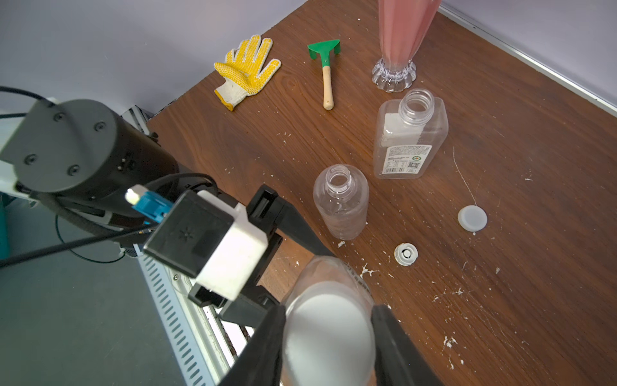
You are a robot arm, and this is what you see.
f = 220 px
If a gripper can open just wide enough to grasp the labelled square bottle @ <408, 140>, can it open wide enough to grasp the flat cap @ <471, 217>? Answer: yes
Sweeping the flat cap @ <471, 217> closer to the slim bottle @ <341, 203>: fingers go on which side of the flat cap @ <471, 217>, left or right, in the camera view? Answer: right
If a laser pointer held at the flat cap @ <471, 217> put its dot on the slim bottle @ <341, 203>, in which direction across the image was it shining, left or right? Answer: left
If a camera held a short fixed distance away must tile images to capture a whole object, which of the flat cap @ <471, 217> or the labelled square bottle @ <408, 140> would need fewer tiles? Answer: the flat cap
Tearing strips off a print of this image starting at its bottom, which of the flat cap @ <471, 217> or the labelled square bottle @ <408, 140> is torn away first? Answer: the flat cap
